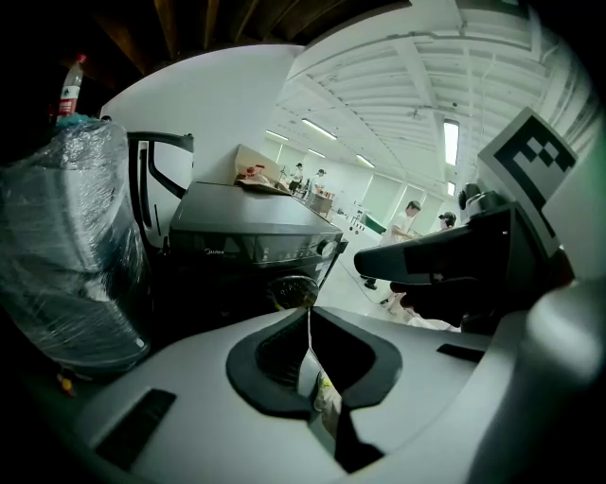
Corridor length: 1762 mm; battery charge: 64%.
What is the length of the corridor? 1762 mm
Estimate depth: the point seen at (292, 289). Use centimeters. Leave out the unit. 48.9
What's the extra depth of point (189, 198) beyond point (189, 222)? Use centimeters. Leave out the unit. 11.6
Give the depth of point (224, 219) relative to the camera. Use centimeters. Leave out the unit. 35.6
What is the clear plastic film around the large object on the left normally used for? It is normally used to wrap and protect things during storage or moving.
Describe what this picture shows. A wide-angle view from a gripper shows its dark jaws in front of a grey Midea appliance, with a plastic-wrapped object on the left and people in a bright white room behind.
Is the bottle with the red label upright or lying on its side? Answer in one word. Upright
